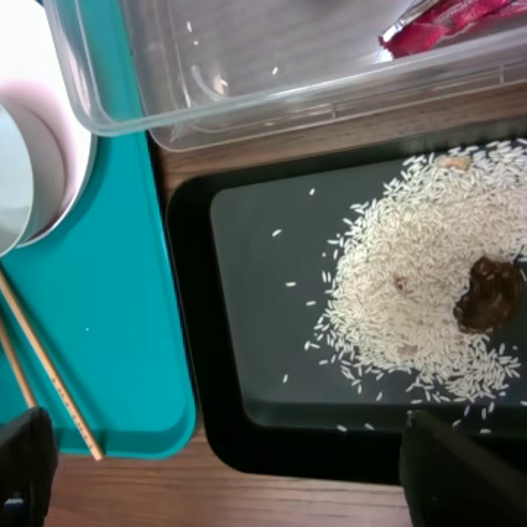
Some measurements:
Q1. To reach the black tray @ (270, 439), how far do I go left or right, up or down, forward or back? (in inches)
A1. 1.1 inches to the right, 6.9 inches down and 6.8 inches forward

